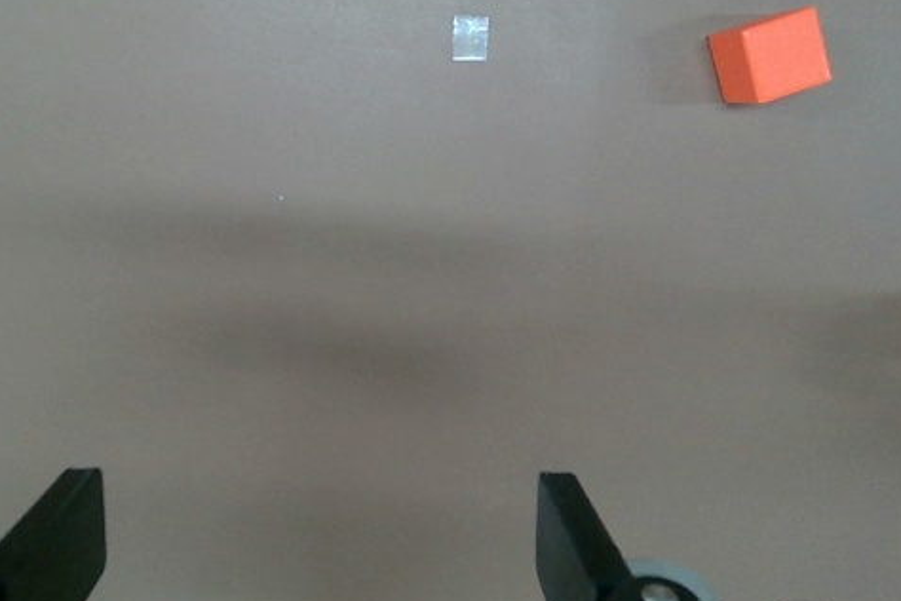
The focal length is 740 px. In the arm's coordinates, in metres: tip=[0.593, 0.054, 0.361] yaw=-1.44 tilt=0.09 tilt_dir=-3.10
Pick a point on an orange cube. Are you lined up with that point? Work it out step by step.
Orange cube: pixel (770, 58)
Spot straight below the gripper: (358, 206)
Offset right in the image ≈ 0.263 m
Offset up in the image ≈ 0.100 m
Image right, in the arm's axes = (cos(yaw), sin(yaw)) = (cos(-1.44), sin(-1.44)) = (0.130, -0.991)
Image up, in the arm's axes = (-sin(yaw), cos(yaw)) = (0.991, 0.130)
Move = offset right · image right + offset up · image up = 0.263 · (0.130, -0.991) + 0.100 · (0.991, 0.130) = (0.133, -0.248) m
Target = tip + move = (0.593, 0.054) + (0.133, -0.248) = (0.726, -0.194) m
Distance to move = √(0.133² + (-0.248)²) = 0.281 m
Lined up (within 0.02 m)? 0.281 ≥ 0.02, so no
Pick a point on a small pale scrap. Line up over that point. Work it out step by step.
Small pale scrap: pixel (470, 31)
Spot straight below the gripper: (358, 206)
Offset right in the image ≈ 0.079 m
Offset up in the image ≈ 0.121 m
Image right, in the arm's axes = (cos(yaw), sin(yaw)) = (cos(-1.44), sin(-1.44)) = (0.130, -0.991)
Image up, in the arm's axes = (-sin(yaw), cos(yaw)) = (0.991, 0.130)
Move = offset right · image right + offset up · image up = 0.079 · (0.130, -0.991) + 0.121 · (0.991, 0.130) = (0.130, -0.063) m
Target = tip + move = (0.593, 0.054) + (0.130, -0.063) = (0.723, -0.009) m
Distance to move = √(0.130² + (-0.063)²) = 0.144 m
Lined up before moving (within 0.02 m)? 0.144 ≥ 0.02, so no
